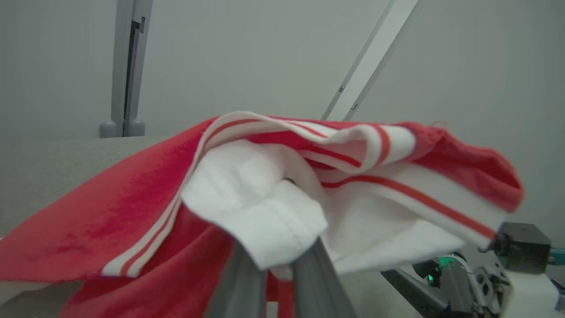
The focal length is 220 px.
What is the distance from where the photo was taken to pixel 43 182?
0.665ft
